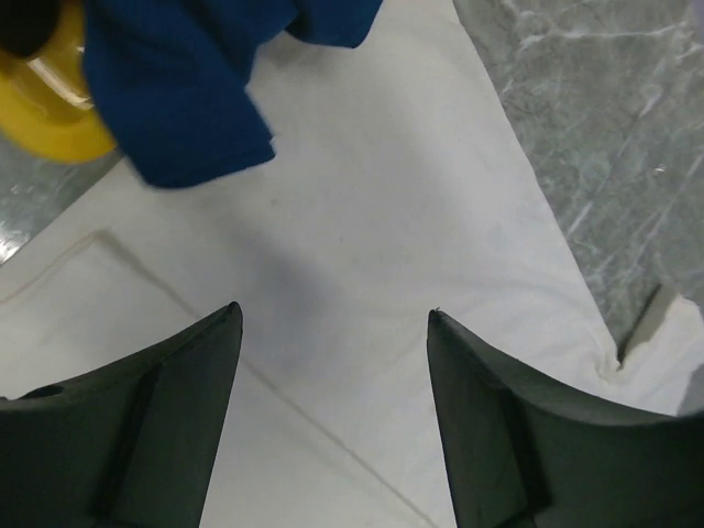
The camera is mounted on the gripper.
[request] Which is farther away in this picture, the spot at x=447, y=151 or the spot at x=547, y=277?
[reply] spot at x=547, y=277
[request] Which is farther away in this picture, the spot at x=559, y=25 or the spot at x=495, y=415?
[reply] spot at x=559, y=25
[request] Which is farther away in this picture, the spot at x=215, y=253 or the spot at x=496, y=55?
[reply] spot at x=496, y=55
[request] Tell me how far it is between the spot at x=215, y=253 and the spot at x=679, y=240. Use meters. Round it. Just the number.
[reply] 0.44
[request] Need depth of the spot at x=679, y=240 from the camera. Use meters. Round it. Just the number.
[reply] 0.42
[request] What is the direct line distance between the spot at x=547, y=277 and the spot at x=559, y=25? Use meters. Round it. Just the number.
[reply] 0.18
